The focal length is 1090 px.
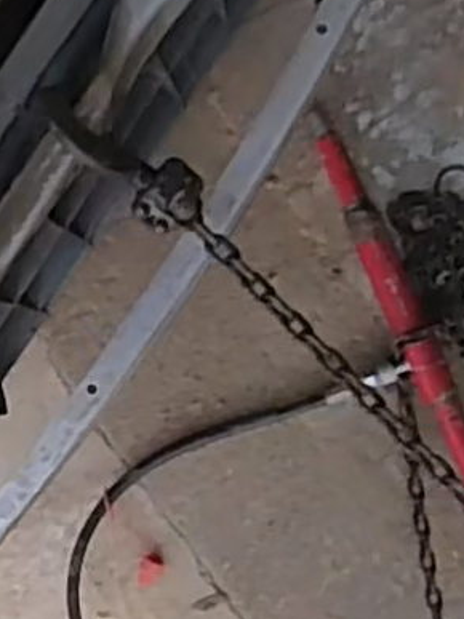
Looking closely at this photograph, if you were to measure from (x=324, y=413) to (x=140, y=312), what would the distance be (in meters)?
0.351

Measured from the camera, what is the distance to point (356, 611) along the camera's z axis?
1.166 m

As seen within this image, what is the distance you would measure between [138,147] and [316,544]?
488mm

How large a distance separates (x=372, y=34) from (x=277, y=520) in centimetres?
55.2

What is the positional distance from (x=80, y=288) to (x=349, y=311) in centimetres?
29.9

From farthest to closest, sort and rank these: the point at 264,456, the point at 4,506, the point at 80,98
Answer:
1. the point at 264,456
2. the point at 4,506
3. the point at 80,98

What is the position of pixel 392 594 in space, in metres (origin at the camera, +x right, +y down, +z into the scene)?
(0.176, 0.311, 1.171)

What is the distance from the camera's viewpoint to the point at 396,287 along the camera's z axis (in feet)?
3.884

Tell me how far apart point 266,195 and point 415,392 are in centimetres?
27.1

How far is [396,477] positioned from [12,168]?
0.617 m

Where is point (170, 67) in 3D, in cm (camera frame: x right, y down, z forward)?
(-5.0, -19.6, 90.0)

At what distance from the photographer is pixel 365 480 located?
46.56 inches

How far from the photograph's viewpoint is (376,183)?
1218 mm

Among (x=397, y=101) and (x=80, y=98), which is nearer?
(x=80, y=98)

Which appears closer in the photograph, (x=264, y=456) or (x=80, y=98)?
(x=80, y=98)

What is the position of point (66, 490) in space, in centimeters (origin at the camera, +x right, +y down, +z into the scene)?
(-18.4, 20.2, 119.5)

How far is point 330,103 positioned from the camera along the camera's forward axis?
1.225 m

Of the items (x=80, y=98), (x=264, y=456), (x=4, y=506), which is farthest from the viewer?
(x=264, y=456)

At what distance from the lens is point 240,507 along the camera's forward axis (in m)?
1.188

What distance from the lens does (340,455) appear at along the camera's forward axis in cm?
118.1

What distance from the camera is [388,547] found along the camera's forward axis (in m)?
1.179

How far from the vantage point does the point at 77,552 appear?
1.175 meters
